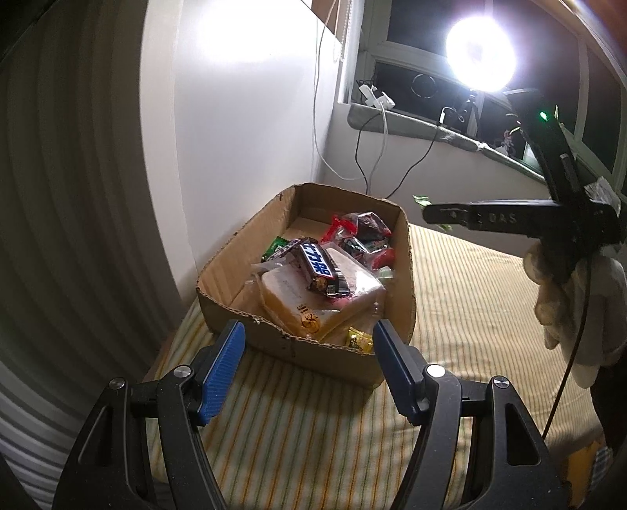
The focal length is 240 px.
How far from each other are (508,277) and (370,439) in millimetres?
395

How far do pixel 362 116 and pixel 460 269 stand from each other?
52.5cm

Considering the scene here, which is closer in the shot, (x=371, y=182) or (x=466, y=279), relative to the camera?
(x=466, y=279)

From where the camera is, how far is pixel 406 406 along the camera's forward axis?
6.5 centimetres

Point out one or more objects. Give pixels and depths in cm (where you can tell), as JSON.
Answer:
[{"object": "pale wrapped sandwich pack", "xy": [305, 309], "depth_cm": 18.7}, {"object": "green packet", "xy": [276, 246]}, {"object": "striped yellow-green cloth", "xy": [462, 297], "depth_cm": 28.6}, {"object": "dark chocolate bar", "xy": [321, 268], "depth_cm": 20.9}, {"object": "glaring round lamp", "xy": [480, 54]}, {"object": "grey window ledge", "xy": [411, 124]}]

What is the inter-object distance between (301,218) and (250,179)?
0.359 feet

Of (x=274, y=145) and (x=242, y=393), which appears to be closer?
(x=242, y=393)

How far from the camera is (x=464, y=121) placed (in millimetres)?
604

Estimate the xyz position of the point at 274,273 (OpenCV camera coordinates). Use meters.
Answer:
(-0.031, 0.011, 0.222)

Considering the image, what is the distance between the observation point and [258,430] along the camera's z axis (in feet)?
0.476

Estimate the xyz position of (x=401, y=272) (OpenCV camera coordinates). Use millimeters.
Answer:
(100, 12, 248)

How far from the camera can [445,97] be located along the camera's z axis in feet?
3.426

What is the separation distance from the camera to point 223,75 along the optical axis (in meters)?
0.174

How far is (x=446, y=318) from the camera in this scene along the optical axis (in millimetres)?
256

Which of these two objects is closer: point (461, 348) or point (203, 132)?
point (203, 132)

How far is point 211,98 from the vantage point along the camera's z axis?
176mm

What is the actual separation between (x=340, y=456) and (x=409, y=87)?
1639 mm

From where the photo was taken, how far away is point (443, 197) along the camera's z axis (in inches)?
26.57
